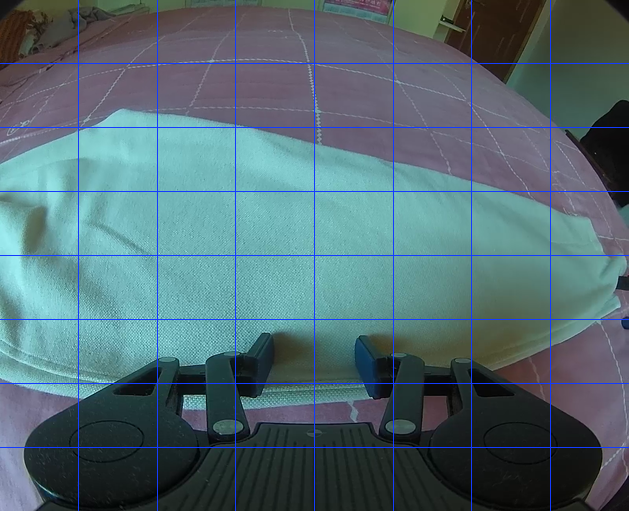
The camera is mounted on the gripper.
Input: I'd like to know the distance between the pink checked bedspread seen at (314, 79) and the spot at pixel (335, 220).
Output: 291 mm
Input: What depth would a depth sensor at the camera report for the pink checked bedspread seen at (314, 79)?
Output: 365 mm
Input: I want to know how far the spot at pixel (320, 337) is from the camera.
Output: 166 mm
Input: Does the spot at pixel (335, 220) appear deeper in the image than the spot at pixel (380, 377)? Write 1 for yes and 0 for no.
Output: 1
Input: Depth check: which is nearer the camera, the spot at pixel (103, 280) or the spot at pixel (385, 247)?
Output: the spot at pixel (103, 280)
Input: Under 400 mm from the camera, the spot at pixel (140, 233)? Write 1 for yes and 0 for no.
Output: 1
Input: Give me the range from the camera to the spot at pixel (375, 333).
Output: 174 mm
